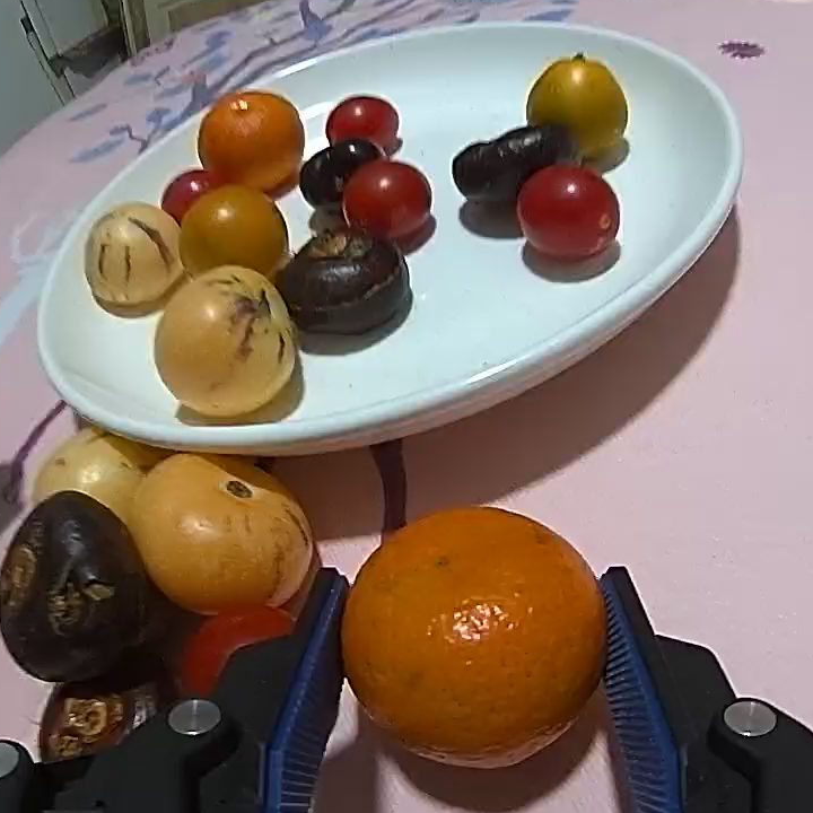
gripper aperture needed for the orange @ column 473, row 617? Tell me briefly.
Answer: roughly 4.2 centimetres
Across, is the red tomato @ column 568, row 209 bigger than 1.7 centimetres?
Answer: Yes
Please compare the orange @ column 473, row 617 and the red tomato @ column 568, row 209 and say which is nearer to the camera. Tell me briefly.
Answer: That's the orange.
